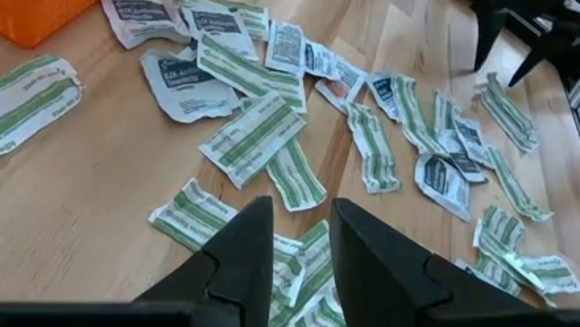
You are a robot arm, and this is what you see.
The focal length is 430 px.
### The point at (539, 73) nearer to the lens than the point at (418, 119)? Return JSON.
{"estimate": false}

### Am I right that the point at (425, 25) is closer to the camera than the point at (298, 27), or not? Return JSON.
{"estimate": false}

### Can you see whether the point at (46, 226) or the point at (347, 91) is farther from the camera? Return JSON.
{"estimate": "point at (347, 91)"}

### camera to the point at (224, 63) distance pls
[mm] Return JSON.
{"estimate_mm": 287}

